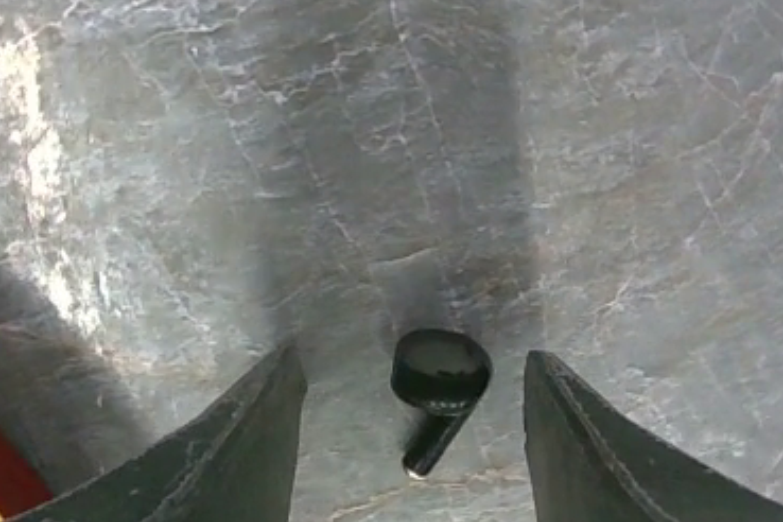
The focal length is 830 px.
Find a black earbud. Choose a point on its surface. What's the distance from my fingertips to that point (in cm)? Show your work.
Where the fingertips would meet: pixel (411, 372), depth ~ 14.9 cm
Black earbud: pixel (440, 383), depth ~ 15.1 cm
Ahead = object depth - fingertip depth = 15.1 - 14.9 = 0.2 cm
Right of the fingertips ~ 0.5 cm
Down from the fingertips ~ 0.2 cm
Distance = sqrt(ahead**2 + right**2 + down**2) = sqrt(0.2**2 + 0.5**2 + 0.2**2) = 0.6 cm
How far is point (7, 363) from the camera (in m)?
0.146
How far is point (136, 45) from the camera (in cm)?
13.1
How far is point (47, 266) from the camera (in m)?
0.141
